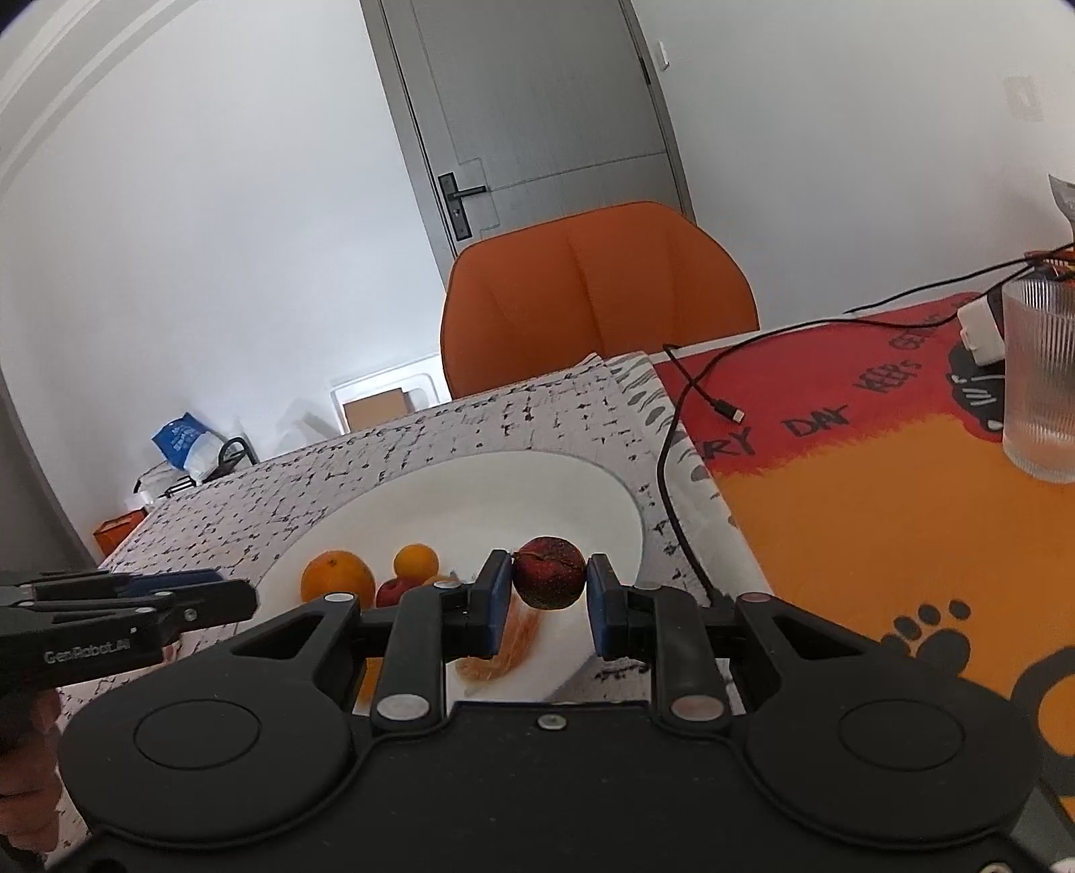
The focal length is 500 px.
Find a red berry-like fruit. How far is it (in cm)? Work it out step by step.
Location: (550, 568)
Edges: (548, 536), (548, 609)
Span in the image = 609 - 536 = 73 px
Physical span ~ 2.0 cm
Distance from the camera = focal length * physical span / span in the image = 500 * 2.0 / 73 = 13.7 cm
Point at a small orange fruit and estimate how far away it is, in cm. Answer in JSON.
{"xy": [334, 571], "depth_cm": 22.9}
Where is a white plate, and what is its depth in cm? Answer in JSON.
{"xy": [468, 508], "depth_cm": 28.7}
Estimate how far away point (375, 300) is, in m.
1.62
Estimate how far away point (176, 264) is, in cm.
146.8
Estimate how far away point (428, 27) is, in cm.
121.4
